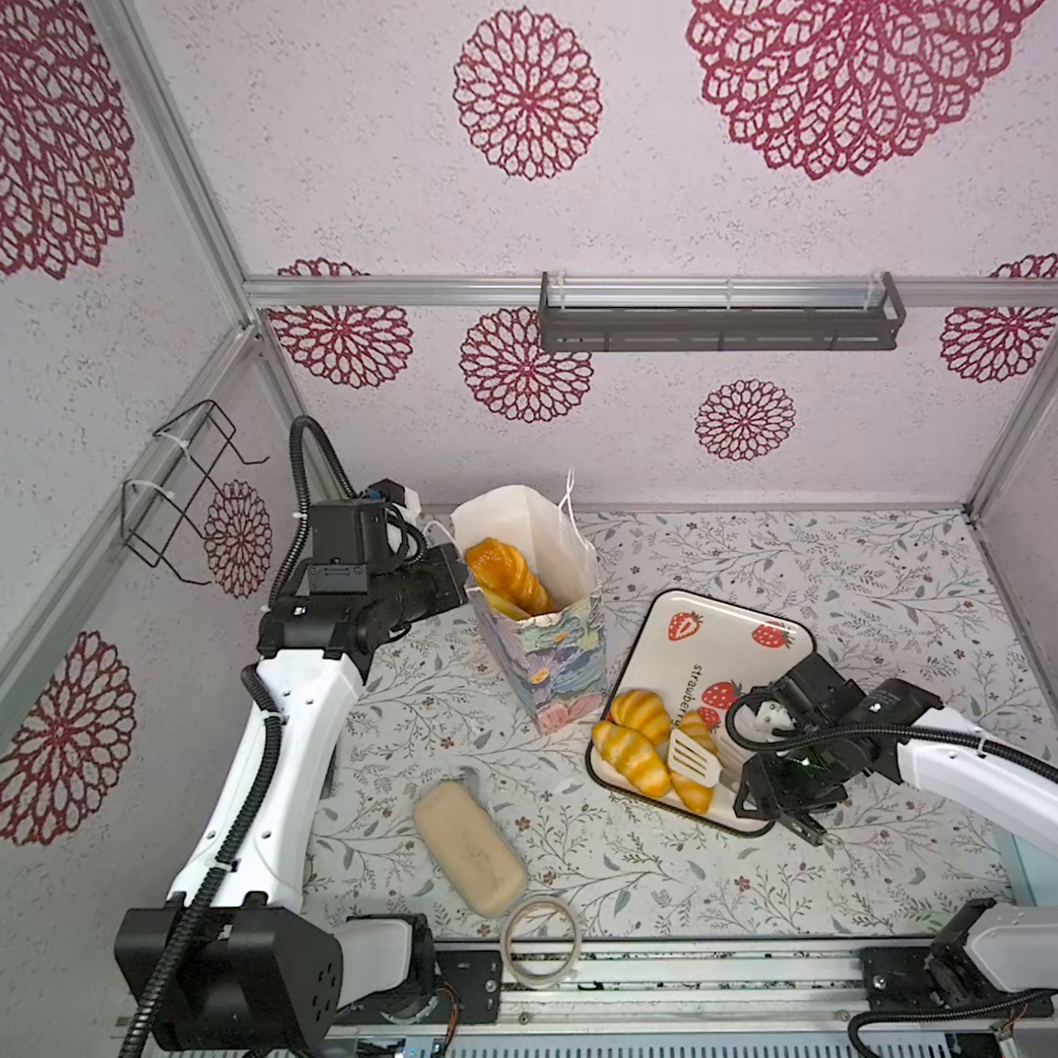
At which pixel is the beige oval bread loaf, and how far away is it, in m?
(460, 837), 0.833 m
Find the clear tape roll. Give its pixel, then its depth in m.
(566, 971), 0.757 m
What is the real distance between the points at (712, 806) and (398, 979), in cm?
42.4
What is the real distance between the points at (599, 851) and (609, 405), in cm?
68.8
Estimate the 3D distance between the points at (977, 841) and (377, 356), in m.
1.092
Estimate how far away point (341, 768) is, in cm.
93.7
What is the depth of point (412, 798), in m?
0.900
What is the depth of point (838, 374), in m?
1.080
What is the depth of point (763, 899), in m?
0.821
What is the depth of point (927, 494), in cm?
127.1
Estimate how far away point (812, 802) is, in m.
0.724
